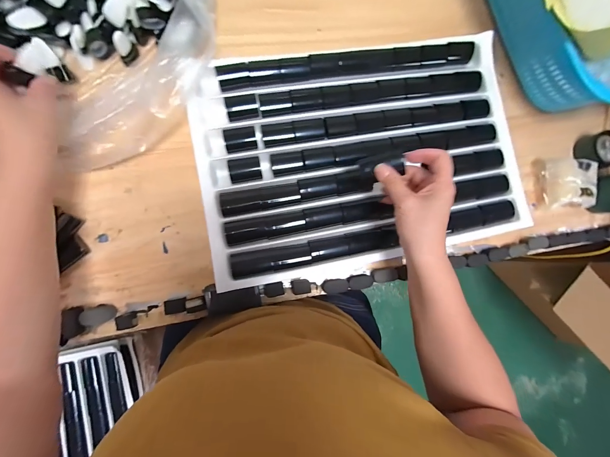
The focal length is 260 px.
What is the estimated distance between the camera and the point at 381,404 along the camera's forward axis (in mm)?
186

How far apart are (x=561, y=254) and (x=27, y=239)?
0.859 metres

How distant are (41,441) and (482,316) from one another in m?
1.536

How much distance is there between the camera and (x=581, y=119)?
0.486 meters

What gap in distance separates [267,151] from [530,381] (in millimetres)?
1563

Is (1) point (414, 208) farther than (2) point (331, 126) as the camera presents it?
No

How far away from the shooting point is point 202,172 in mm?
371

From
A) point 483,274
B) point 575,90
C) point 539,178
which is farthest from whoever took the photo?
point 483,274

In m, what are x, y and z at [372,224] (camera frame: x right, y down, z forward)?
(0.102, -0.006, 0.398)

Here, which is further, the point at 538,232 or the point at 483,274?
the point at 483,274

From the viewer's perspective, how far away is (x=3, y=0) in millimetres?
320

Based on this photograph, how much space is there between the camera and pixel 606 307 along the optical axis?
844 mm

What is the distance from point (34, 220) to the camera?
0.270 meters

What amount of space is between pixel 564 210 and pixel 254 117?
56.1 cm

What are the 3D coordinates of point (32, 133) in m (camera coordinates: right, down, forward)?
(-0.279, -0.097, 0.267)

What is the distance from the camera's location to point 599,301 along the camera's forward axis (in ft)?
2.827

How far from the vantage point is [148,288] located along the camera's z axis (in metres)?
0.371

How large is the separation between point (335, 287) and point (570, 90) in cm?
46.7

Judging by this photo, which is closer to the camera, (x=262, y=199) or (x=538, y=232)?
(x=262, y=199)

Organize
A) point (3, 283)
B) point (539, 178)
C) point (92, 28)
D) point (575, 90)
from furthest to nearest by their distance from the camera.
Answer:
point (539, 178), point (575, 90), point (92, 28), point (3, 283)

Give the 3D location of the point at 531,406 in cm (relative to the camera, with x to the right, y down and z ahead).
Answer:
(104.3, 81.8, 120.6)

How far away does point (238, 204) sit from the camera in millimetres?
375
